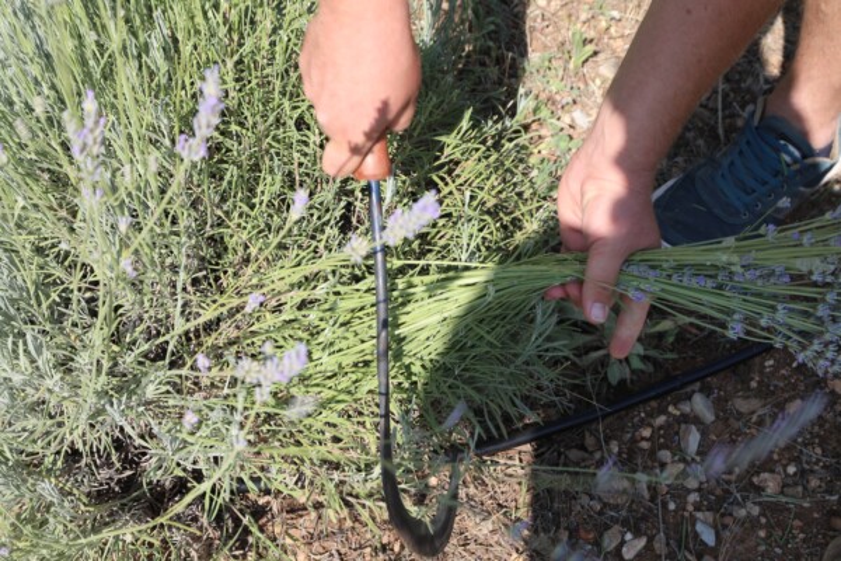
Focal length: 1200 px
Is the lavender flower seen at (x=203, y=118) more distant from the camera than 600 mm? Reply YES or NO.
YES.
How far back from the lens is pixel (x=784, y=250)?
Its depth is about 896 mm.
Guess how far pixel (x=18, y=291) is from the lens.
Somewhere near 900 mm.
Would you say pixel (x=384, y=31) or pixel (x=283, y=394) is farther from the camera?
I'd go with pixel (x=283, y=394).
The lavender flower seen at (x=203, y=118) to pixel (x=283, y=394), how far?
It's about 306 mm.
Report the point-to-point distance between pixel (x=18, y=291) and pixel (x=384, y=31).
About 337 mm.
